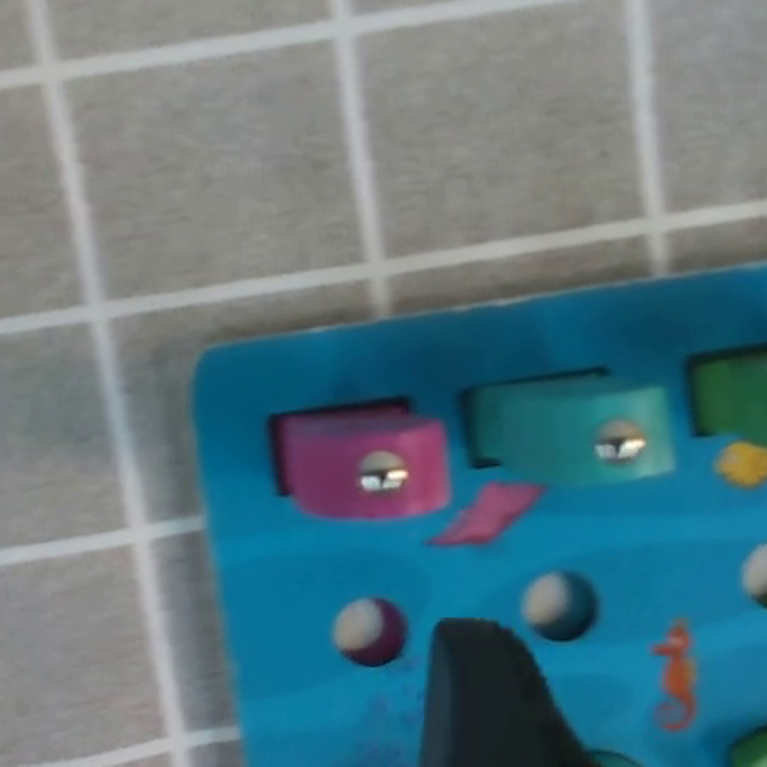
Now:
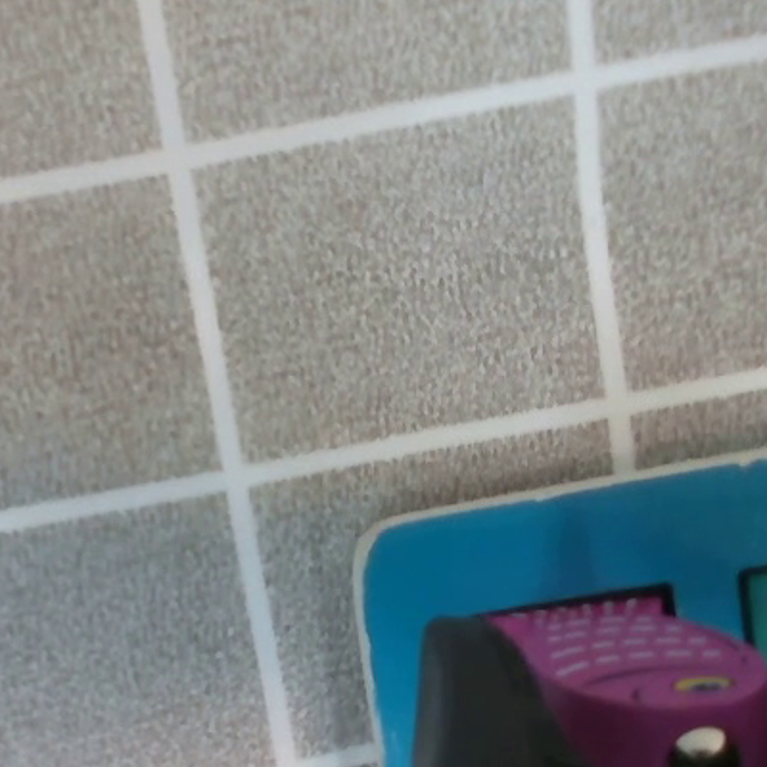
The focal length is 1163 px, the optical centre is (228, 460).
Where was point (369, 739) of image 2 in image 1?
[199, 512]
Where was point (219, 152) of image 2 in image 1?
[81, 69]
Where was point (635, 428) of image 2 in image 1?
[390, 285]
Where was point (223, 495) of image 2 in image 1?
[89, 324]
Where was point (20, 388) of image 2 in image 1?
out of view
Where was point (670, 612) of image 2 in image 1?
[404, 416]
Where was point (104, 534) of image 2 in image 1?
[1, 351]
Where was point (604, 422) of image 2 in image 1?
[367, 281]
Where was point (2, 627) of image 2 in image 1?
out of view
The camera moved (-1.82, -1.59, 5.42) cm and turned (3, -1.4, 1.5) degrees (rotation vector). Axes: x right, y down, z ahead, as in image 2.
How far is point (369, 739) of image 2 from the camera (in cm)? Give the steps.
Same point in image 1: (199, 512)
Lens distortion: small
Corrected for the turn = (199, 512) rotated by (-3, 1.4, -1.5) degrees = (230, 574)
Shift in y = 574 - 739 = -165 px
Pixels from centre = 574 - 460 = 114 px
Depth = (focal length · move down - pixels from centre · move ahead) / shift = (1163 · (-1.59) - 114 · 5.42) / (-165) = (-1849.17 - 617.88) / (-165) = -2467.05 / (-165) = 15.0 cm
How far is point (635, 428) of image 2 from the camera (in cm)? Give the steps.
Same point in image 1: (390, 285)
Lens distortion: small
Corrected for the turn = (390, 285) rotated by (-3, 1.4, -1.5) degrees = (414, 342)
Shift in x = 414 - 635 = -221 px
Pixels from centre = 414 - 228 = 186 px
Depth = (focal length · move right - pixels from centre · move ahead) / shift = (1163 · (-1.82) - 186 · 5.42) / (-221) = (-2116.66 - 1008.12) / (-221) = -3124.78 / (-221) = 14.1 cm
